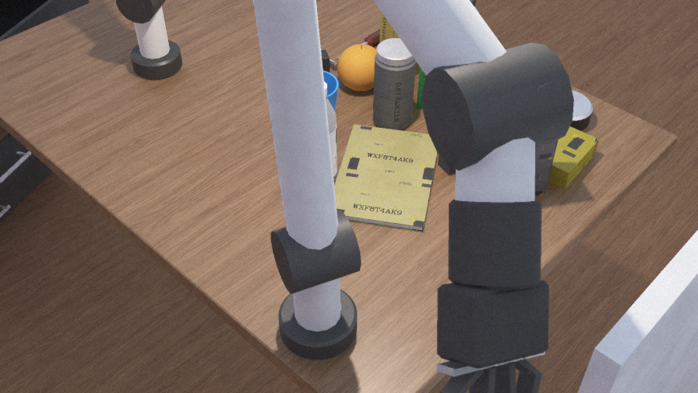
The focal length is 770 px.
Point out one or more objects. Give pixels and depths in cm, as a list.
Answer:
- jar [393,85]: 122.8 cm
- book [386,177]: 120.3 cm

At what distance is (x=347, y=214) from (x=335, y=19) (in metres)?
0.56

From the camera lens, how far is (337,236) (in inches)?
34.47

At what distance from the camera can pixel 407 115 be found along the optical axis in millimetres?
1281

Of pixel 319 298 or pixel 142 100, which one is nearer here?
pixel 319 298

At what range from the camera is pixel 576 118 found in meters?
1.27

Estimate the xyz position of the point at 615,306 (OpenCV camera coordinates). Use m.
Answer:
(0.705, 0.291, 2.048)

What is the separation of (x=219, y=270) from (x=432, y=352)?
31.7 cm

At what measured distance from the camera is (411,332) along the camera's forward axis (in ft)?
3.29

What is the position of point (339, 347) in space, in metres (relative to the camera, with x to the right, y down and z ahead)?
(-0.012, 0.188, 0.964)

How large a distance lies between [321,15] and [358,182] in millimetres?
511

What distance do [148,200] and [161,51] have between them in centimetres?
33.9

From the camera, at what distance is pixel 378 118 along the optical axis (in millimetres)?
1288

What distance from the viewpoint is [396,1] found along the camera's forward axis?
0.57m

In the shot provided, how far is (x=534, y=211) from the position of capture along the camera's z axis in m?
0.56

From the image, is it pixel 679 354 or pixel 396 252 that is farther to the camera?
pixel 396 252

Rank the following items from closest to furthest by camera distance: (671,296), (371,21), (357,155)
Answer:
(671,296) < (357,155) < (371,21)

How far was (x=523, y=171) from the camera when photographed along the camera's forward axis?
1.820 feet
